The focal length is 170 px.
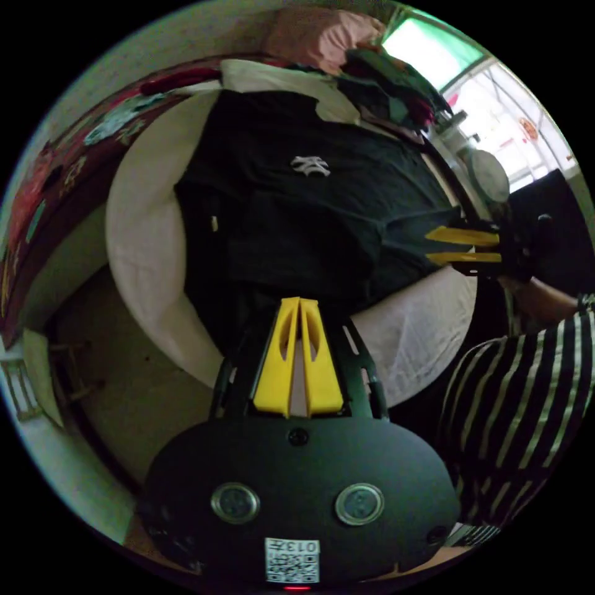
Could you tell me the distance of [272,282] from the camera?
216mm

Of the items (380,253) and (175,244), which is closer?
(175,244)

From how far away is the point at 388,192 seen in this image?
318 millimetres

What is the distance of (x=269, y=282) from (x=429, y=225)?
1.379 feet

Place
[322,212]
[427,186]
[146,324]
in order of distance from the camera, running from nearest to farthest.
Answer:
[146,324]
[322,212]
[427,186]

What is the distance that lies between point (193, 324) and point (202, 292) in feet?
0.134

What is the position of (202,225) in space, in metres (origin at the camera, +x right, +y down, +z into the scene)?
(-0.131, -0.102, 0.197)

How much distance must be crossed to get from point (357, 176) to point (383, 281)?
0.233 metres

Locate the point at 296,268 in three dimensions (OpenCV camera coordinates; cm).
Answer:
(-0.6, -4.5, 22.7)

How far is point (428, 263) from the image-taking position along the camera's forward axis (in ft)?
1.020

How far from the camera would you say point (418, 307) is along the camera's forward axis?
0.955ft

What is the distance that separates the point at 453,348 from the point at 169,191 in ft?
2.198

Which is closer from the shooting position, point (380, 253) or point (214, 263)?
point (214, 263)

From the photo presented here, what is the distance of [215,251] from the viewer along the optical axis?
198 mm

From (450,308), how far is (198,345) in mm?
515

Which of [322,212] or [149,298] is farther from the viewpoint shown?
[322,212]

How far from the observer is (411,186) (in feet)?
1.170

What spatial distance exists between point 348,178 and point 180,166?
12.42 inches

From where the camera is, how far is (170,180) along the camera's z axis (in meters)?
0.193

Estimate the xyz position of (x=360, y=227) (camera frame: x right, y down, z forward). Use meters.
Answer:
(0.098, -0.122, 0.261)

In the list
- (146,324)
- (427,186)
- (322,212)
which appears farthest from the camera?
(427,186)

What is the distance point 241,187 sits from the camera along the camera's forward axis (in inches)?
8.48

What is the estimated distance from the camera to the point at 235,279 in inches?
7.87
